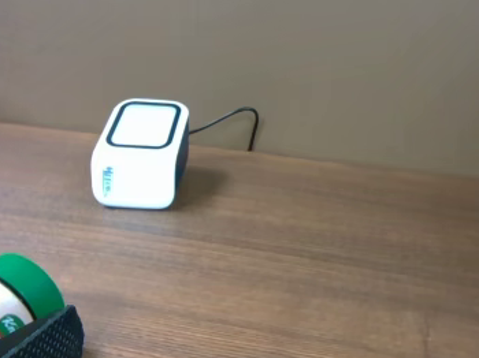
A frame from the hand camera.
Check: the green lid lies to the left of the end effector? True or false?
true
